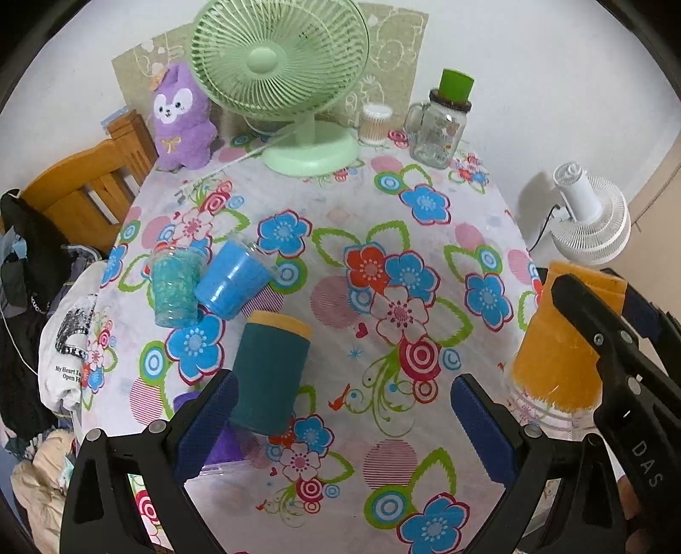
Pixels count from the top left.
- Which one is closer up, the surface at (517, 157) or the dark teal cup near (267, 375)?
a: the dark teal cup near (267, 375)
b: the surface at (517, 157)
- a
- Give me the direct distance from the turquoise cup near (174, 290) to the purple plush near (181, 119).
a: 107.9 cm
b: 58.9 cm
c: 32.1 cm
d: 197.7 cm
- c
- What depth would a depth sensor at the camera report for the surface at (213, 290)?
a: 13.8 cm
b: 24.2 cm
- b
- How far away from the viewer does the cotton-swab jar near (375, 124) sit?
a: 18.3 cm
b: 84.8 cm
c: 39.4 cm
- c
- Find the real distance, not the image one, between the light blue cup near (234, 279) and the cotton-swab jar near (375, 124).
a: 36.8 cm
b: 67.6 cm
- a
